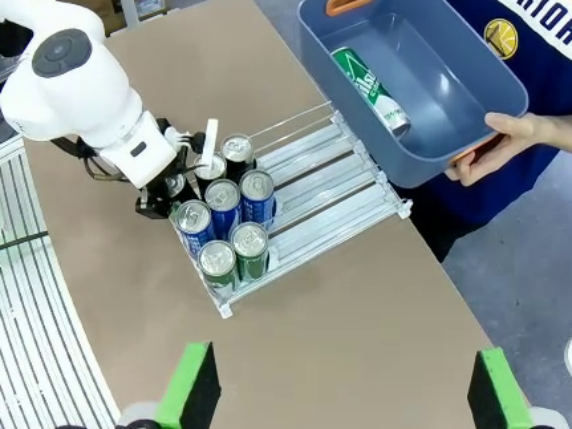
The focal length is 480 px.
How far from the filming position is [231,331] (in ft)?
2.460

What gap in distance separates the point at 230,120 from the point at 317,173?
0.204m

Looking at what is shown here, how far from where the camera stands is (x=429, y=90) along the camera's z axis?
26.44 inches

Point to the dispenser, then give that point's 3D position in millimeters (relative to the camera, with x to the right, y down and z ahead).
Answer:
(312,193), at (47, -38, 853)

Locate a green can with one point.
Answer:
(370, 92)

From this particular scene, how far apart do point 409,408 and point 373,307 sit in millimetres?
178

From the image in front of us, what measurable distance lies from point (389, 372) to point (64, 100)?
609 millimetres

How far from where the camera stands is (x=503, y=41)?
0.624 meters

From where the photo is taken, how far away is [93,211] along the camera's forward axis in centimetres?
82.7

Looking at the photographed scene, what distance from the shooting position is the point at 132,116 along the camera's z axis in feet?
1.756

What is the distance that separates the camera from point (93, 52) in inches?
18.02

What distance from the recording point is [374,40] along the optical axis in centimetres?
70.2

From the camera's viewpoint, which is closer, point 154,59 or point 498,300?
point 154,59

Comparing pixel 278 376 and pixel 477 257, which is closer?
pixel 278 376

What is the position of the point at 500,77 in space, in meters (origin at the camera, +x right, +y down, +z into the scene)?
(0.284, -0.186, 0.577)

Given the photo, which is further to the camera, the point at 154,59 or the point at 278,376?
the point at 154,59

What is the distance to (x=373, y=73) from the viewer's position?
0.678 meters

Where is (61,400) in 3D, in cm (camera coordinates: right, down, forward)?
(-44.2, 35.2, 80.8)

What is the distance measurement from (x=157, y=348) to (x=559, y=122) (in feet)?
2.288
